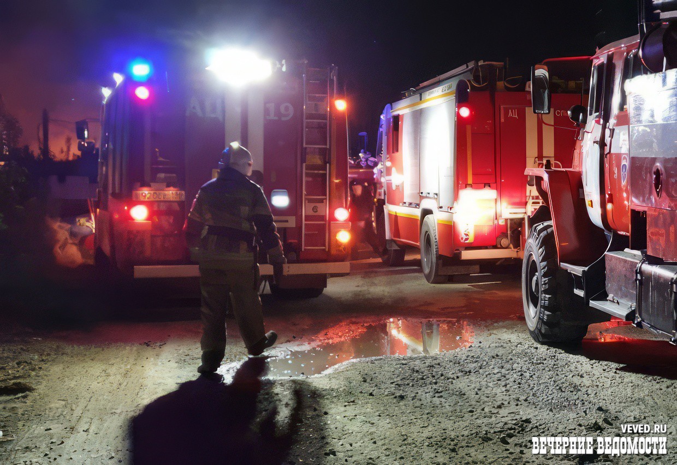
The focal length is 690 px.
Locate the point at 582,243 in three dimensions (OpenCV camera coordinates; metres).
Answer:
(2.19, 0.10, 6.19)

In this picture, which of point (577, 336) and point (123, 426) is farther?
point (577, 336)

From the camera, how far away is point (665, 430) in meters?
4.12

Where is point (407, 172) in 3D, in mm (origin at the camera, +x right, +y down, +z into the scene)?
(1214, -1051, 12125)

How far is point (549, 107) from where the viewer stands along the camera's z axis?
6.09m

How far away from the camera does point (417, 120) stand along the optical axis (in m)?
11.5

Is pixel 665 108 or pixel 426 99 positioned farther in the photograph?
pixel 426 99

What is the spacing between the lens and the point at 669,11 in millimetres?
4578

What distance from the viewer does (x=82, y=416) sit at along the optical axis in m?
4.64

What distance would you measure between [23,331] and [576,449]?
5.70 m

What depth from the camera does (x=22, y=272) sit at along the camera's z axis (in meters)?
12.4

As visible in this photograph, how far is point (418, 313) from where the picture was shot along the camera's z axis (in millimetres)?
8461

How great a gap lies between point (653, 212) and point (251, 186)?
3.20 metres

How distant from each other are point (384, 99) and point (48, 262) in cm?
2234

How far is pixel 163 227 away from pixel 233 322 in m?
1.39

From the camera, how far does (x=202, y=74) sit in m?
8.28

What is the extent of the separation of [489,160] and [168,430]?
21.5 ft

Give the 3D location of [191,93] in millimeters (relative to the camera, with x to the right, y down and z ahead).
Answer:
(-1760, -1669, 8250)

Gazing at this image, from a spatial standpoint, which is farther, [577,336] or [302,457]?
[577,336]

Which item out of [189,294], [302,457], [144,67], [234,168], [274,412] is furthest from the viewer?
[189,294]

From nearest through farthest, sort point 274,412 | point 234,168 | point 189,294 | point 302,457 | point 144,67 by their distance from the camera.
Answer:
point 302,457
point 274,412
point 234,168
point 144,67
point 189,294

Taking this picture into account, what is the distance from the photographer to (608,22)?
42.3ft

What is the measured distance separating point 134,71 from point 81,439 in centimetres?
500
